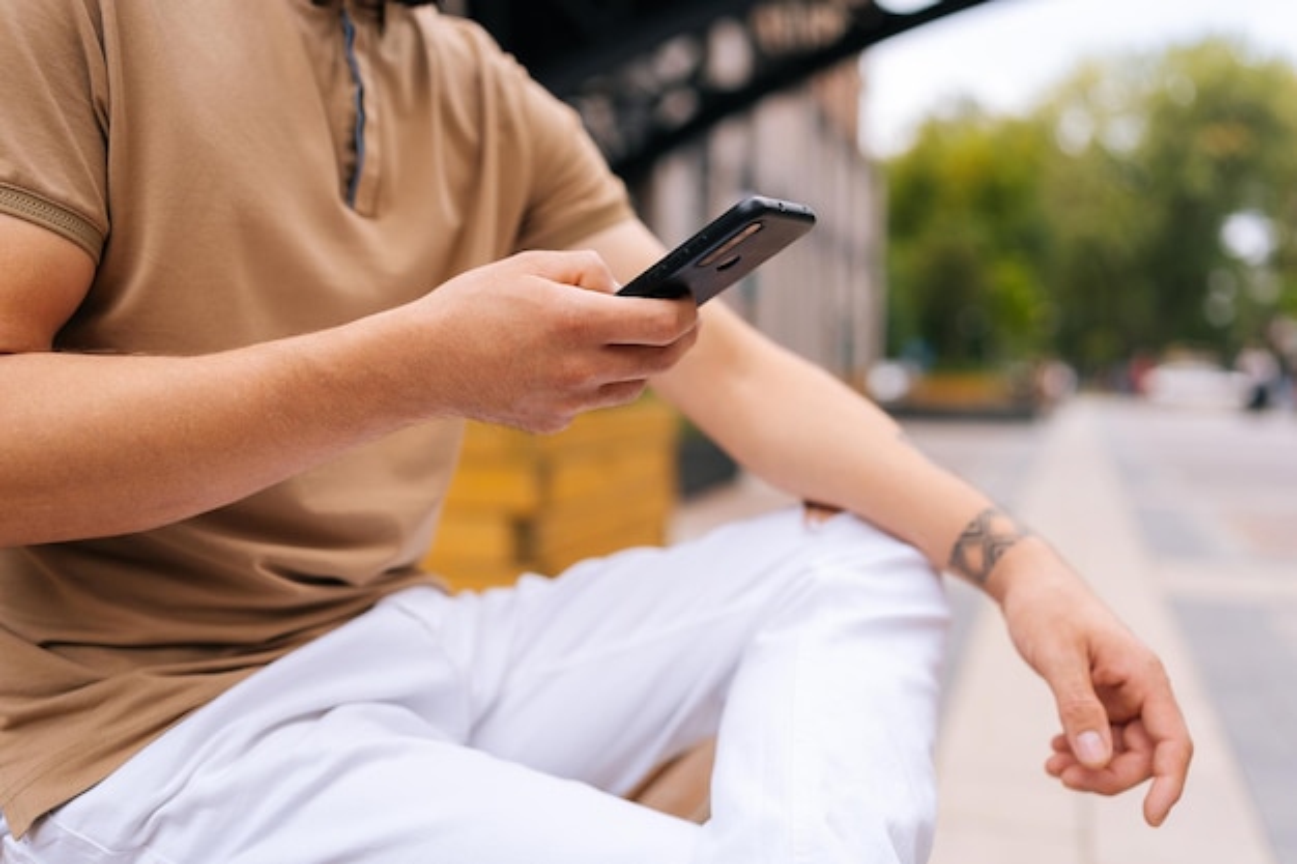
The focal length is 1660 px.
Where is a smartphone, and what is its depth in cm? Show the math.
Location: (724, 249)
Edges: (618, 293), (809, 208)
Span in the image = √((809 - 618)² + (293 - 208)²) = 209 px
Physical span ≈ 11.0 cm
Distance = focal length · physical span / span in the image = 1660 · 11.0 / 209 = 87.4 cm
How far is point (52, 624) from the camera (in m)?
0.95
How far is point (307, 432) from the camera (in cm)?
88.6
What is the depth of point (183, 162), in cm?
93.2
